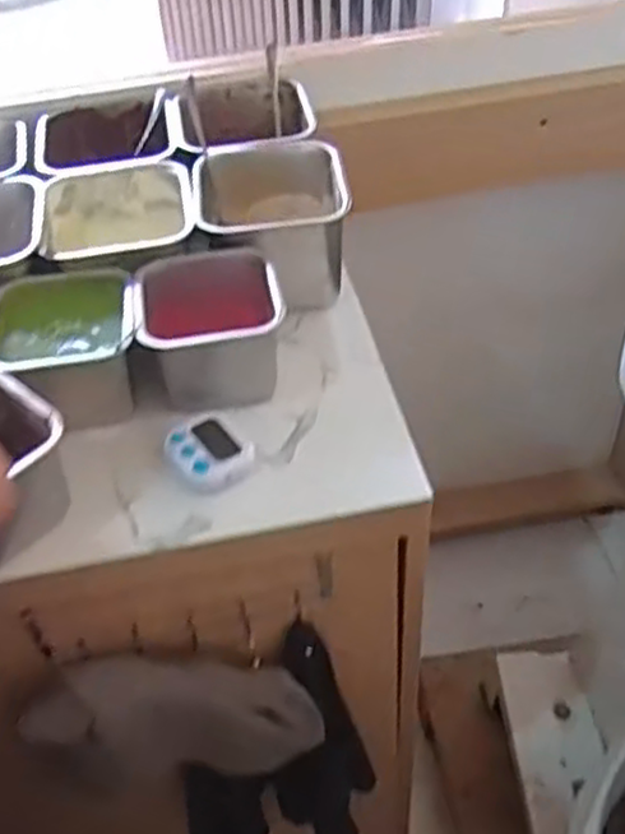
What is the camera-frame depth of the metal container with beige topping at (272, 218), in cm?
86.5
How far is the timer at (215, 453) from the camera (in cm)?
72.7
